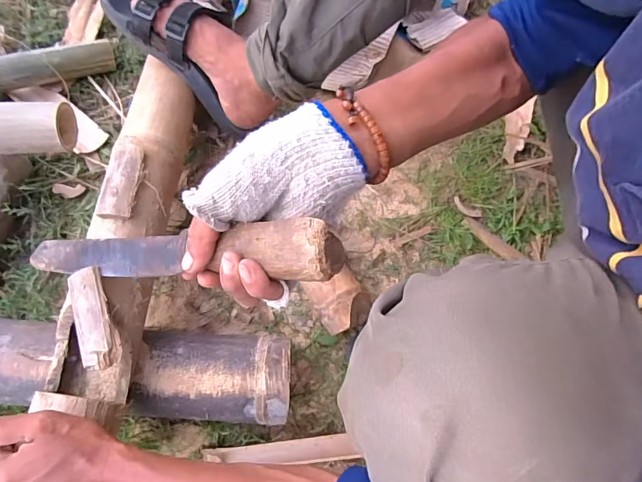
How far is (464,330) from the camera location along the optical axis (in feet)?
0.56

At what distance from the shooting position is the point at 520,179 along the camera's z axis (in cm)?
68.2

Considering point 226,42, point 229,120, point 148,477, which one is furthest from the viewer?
point 229,120

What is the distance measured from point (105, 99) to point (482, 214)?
64.3 centimetres

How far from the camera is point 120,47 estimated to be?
706 millimetres

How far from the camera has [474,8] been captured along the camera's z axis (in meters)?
0.79

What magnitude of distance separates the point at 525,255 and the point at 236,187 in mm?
526

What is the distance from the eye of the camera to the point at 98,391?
439 mm

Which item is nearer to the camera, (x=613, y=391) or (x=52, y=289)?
(x=613, y=391)

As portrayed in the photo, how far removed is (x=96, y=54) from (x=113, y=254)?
0.46 metres

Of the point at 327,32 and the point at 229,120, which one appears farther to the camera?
the point at 229,120

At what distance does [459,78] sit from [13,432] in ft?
1.52

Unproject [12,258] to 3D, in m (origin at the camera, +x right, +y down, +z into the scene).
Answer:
(-0.467, 0.027, 0.584)

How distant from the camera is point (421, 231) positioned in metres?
0.65

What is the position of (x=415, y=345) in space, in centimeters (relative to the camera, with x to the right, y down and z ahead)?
(3.9, 4.4, 17.7)

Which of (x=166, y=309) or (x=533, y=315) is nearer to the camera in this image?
(x=533, y=315)

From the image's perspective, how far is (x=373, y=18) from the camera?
1.524 ft

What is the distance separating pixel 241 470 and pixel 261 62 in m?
0.45

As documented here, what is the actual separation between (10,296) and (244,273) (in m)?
0.51

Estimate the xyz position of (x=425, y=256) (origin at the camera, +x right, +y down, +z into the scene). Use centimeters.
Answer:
(15.2, 2.5, 64.3)

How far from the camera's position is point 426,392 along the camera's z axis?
0.557ft

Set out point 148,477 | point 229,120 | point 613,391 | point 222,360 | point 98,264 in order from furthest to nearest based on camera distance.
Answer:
point 229,120, point 222,360, point 98,264, point 148,477, point 613,391

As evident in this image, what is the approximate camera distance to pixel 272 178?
26.5cm
